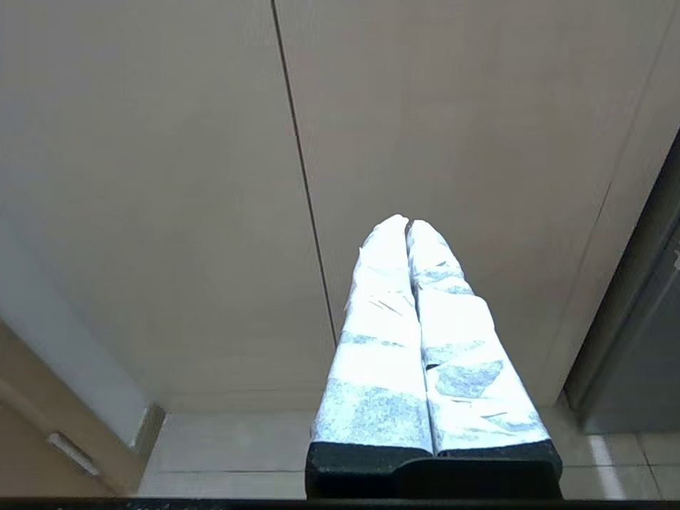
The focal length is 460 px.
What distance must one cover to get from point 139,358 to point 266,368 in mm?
279

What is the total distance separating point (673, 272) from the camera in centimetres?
66.3

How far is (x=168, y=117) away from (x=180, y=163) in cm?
7.4

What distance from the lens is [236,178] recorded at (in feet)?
2.303

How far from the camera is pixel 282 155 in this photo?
671mm

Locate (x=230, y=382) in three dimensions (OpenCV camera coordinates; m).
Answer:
(-0.262, 0.307, 1.119)

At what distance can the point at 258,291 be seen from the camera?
88.0 cm

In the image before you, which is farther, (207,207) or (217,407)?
(217,407)

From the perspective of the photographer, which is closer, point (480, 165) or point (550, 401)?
point (480, 165)

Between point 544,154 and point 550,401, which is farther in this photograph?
point 550,401

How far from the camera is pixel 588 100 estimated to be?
1.924 ft

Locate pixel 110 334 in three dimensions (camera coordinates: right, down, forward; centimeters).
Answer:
(-47.7, 16.6, 98.4)

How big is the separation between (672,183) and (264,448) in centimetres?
102.0

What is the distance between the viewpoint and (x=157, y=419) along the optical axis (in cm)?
120.0

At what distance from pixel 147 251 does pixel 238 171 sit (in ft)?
0.811

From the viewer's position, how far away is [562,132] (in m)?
0.620

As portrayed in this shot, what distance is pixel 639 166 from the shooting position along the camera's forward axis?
0.647 m

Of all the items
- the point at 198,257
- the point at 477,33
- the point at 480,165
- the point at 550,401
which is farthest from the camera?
the point at 550,401

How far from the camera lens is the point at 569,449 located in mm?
1044

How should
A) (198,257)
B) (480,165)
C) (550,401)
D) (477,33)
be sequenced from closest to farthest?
(477,33) → (480,165) → (198,257) → (550,401)

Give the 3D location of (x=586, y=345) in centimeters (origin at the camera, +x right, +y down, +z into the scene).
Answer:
(52.6, 19.2, 95.1)

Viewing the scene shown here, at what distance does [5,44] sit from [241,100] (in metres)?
0.277

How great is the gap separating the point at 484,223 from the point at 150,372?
0.826m
